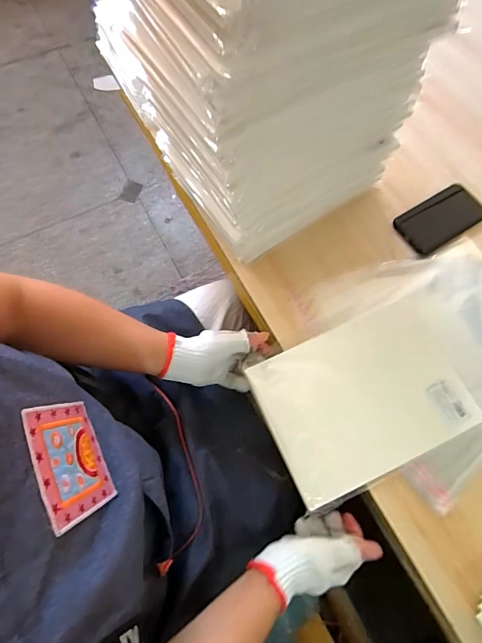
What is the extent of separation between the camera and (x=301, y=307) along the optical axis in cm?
55.4

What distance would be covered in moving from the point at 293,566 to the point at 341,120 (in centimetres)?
48.4

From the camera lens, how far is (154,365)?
469 millimetres

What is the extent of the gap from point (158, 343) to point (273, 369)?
0.156 meters

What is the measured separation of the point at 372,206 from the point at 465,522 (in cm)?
45.7

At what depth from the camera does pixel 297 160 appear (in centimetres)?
43.8

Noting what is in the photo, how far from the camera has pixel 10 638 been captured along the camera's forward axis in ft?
0.614

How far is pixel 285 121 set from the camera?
370 millimetres

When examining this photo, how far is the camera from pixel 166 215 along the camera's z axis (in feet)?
5.018

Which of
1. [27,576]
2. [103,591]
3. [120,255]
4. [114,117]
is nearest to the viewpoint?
[27,576]

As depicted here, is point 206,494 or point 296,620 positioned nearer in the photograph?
point 206,494

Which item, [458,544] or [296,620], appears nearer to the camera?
[458,544]

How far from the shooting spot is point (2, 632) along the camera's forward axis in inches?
7.31

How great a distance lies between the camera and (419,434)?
491mm

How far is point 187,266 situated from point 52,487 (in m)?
1.260

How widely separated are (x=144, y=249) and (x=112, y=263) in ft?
0.430

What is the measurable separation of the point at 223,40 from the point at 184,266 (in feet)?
4.054

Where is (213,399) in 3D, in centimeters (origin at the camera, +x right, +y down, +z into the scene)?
(-4.0, 11.1, 55.4)

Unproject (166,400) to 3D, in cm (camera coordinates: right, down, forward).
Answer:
(-10.2, 10.8, 52.9)

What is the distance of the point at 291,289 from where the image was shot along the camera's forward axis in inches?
22.13

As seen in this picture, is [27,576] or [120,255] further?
[120,255]

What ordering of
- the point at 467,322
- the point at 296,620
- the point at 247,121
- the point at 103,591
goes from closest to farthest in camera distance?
the point at 103,591
the point at 247,121
the point at 467,322
the point at 296,620

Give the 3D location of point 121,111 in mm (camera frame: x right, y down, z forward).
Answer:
(-515, -906, 1632)
